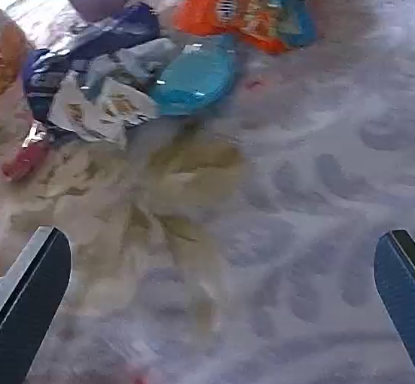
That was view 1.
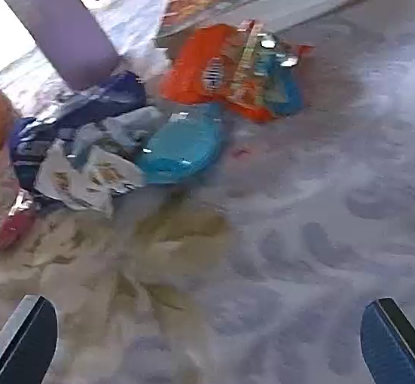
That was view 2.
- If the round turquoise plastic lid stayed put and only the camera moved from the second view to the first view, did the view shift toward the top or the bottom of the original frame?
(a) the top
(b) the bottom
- b
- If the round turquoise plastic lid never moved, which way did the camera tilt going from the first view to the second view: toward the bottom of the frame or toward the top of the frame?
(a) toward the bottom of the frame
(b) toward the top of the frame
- b
